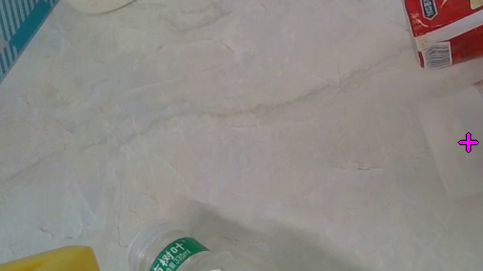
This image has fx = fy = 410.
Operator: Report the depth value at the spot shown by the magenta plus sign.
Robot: 20.8 centimeters
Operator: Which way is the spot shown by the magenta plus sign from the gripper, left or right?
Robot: right
